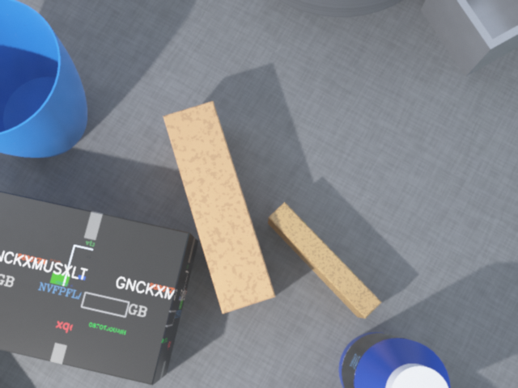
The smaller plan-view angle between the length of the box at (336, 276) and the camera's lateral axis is 47 degrees.
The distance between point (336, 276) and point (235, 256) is 69 mm.
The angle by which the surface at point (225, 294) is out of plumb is 90 degrees.
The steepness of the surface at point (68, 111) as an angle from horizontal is 86 degrees.
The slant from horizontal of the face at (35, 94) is 0 degrees.
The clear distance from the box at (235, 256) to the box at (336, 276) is 12 mm.
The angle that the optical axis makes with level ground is 80 degrees.
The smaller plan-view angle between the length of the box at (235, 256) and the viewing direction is 17 degrees.
